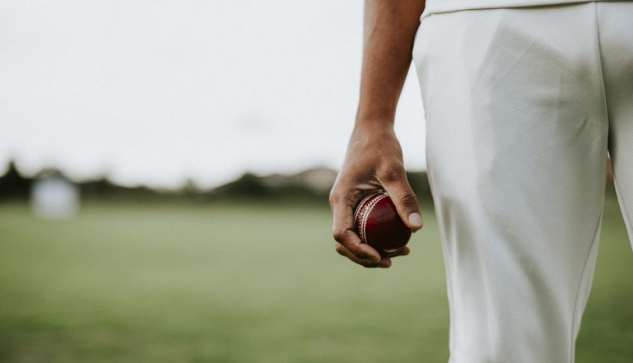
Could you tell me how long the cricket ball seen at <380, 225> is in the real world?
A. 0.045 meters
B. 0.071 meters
B

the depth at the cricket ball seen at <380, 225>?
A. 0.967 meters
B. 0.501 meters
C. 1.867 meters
A

